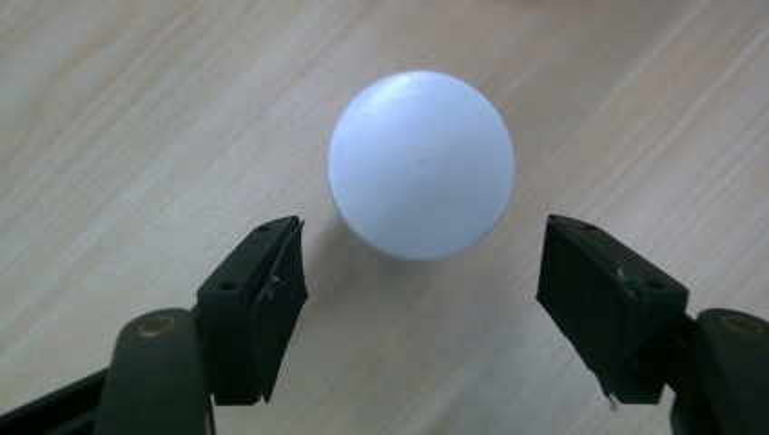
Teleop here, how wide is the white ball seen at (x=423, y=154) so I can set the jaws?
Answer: 3.9 cm
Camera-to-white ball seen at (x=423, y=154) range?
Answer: 8.3 cm
